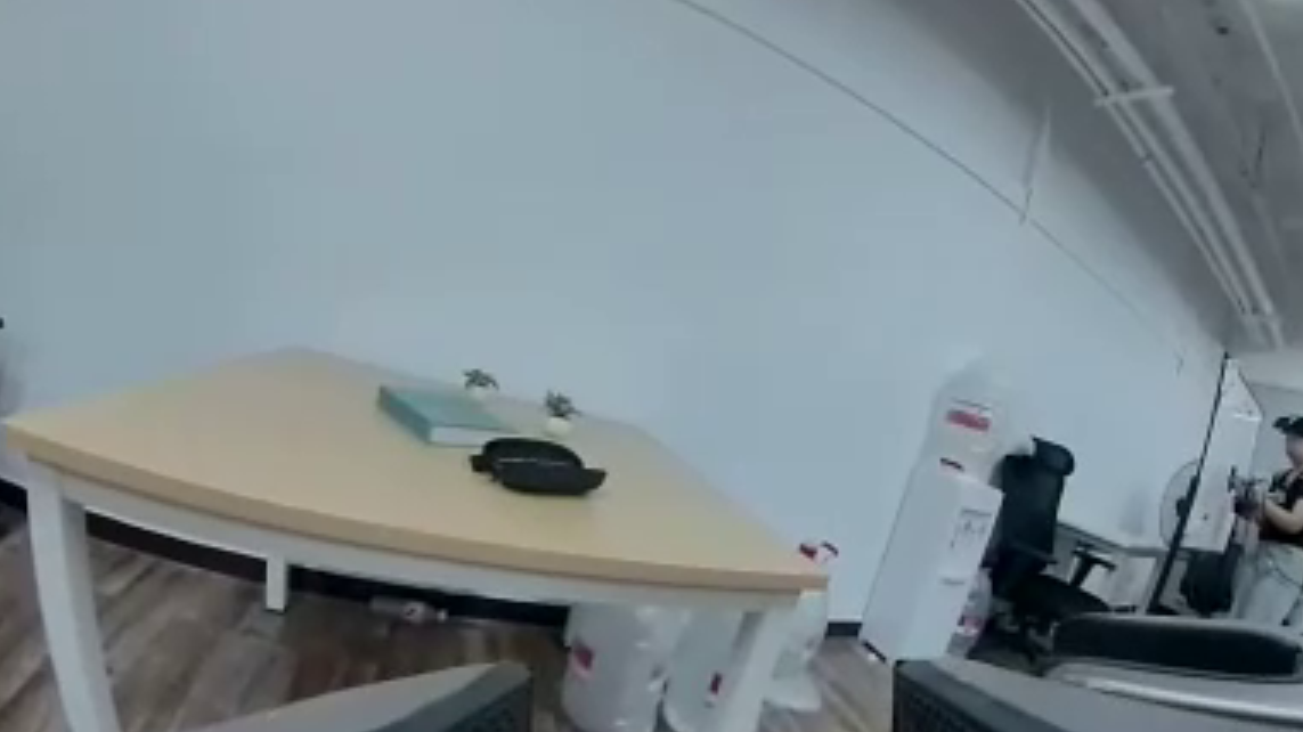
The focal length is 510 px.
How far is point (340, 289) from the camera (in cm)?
121.7
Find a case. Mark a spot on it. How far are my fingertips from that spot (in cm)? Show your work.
Where the fingertips would meet: at (755, 644), depth ≈ 11.0 cm
Case: at (535, 466), depth ≈ 65.7 cm
Forward = object depth - fingertip depth = 65.7 - 11.0 = 54.7 cm
Right of the fingertips ≈ -25.3 cm
Down from the fingertips ≈ 2.6 cm
Straight-line distance = sqrt(forward^2 + right^2 + down^2) = sqrt(54.7^2 + (-25.3)^2 + 2.6^2) = 60.3 cm
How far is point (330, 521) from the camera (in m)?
0.423
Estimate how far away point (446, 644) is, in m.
1.368
